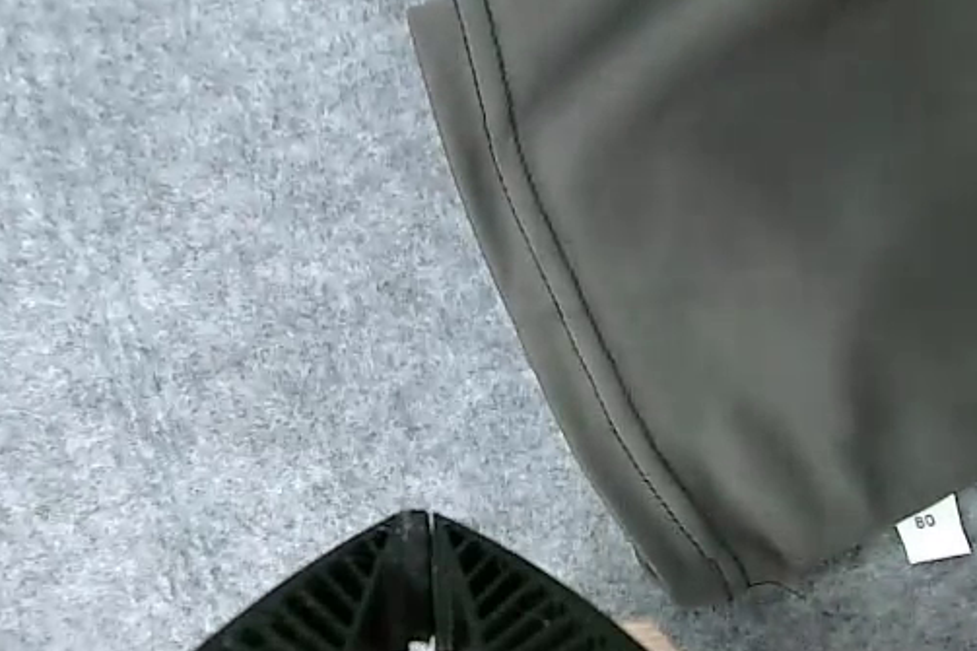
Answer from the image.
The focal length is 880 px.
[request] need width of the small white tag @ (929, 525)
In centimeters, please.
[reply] 1.5 cm
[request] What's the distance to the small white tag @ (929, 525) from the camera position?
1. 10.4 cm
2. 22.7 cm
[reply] 2
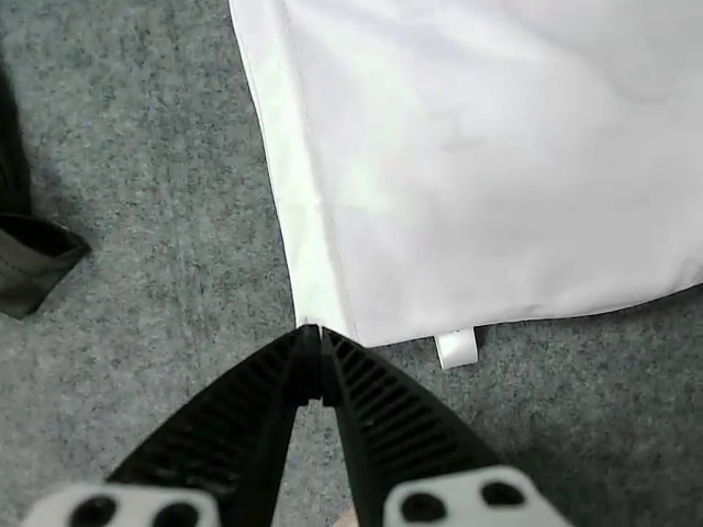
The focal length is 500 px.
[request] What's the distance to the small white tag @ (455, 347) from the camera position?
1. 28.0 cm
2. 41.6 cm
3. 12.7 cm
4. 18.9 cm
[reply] 4
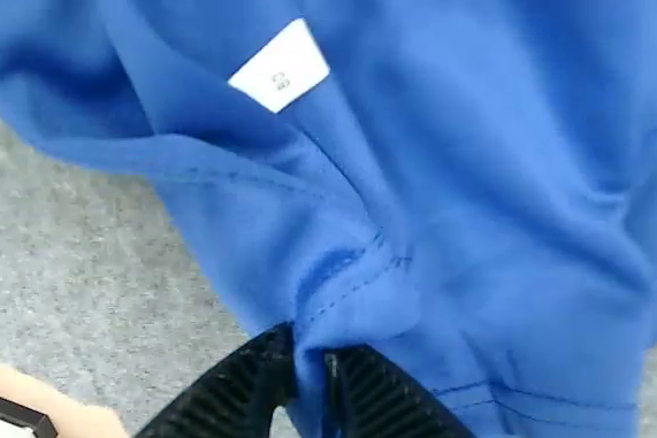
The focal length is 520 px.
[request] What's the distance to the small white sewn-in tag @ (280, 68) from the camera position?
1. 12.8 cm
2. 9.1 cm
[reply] 1
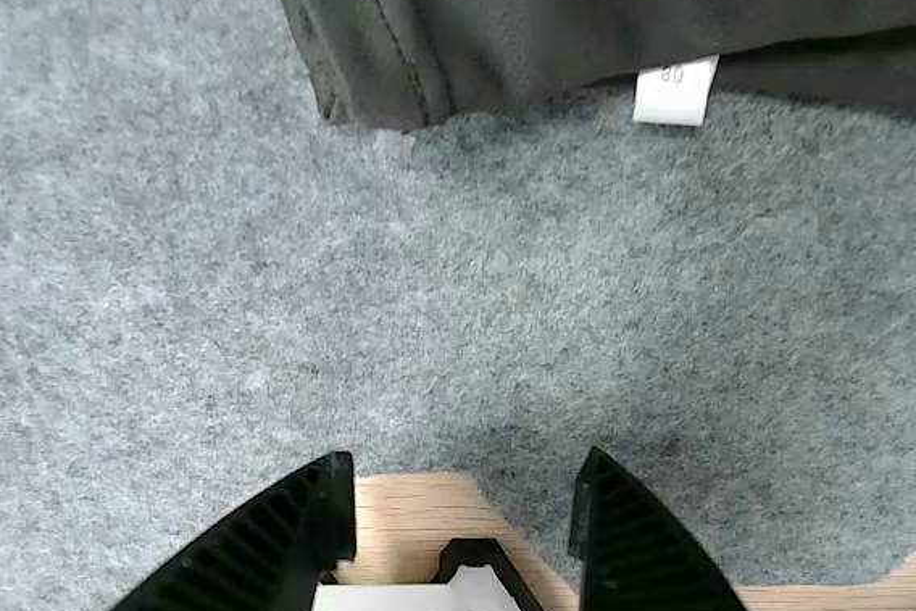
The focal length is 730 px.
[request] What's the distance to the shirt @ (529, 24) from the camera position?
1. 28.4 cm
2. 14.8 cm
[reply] 2
